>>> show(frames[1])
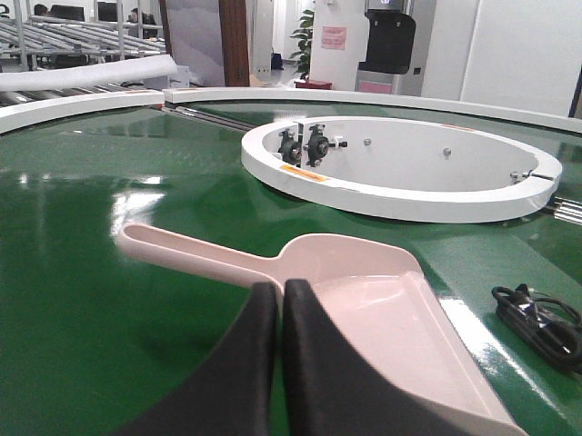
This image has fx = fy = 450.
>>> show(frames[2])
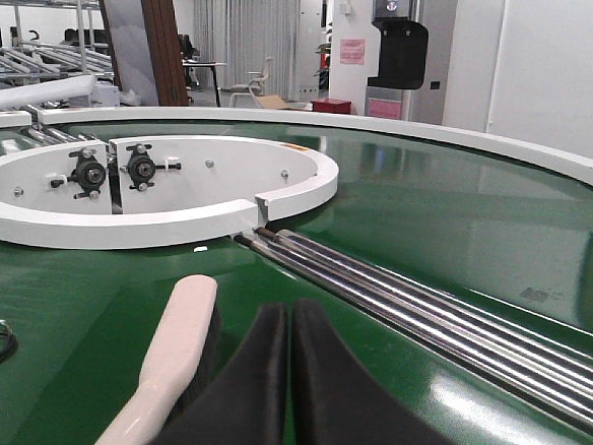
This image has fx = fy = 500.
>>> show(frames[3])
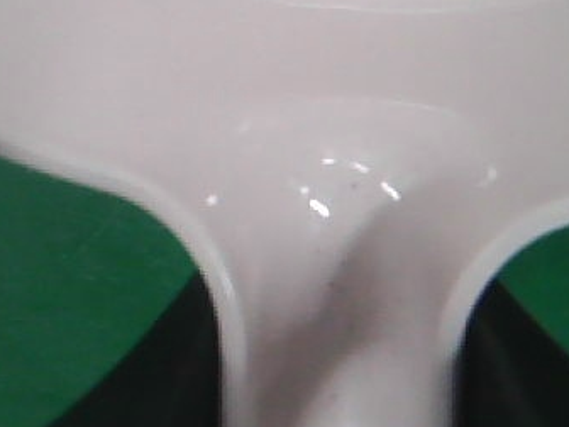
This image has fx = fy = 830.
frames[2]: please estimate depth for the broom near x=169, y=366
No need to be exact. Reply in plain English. Roughly 32 centimeters from the viewpoint.
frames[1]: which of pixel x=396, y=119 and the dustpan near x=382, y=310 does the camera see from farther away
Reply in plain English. Pixel x=396, y=119 is further away.
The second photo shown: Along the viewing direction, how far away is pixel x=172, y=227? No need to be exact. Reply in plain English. Roughly 63 centimeters.
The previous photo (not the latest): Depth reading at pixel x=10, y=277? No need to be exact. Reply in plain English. It's roughly 55 centimeters from the lens.
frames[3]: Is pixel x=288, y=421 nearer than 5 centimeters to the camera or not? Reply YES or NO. NO
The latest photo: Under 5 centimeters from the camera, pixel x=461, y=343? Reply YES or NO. NO
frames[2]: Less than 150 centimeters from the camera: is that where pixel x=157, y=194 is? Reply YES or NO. YES
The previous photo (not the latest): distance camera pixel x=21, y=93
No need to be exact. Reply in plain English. About 181 centimeters from the camera.
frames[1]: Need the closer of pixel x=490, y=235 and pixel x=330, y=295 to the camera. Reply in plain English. Closer: pixel x=330, y=295
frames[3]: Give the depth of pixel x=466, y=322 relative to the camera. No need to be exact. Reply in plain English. Roughly 10 centimeters from the viewpoint.
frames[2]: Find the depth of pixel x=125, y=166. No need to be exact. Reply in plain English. That's 110 centimeters.
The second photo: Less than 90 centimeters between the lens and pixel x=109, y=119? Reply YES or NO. NO
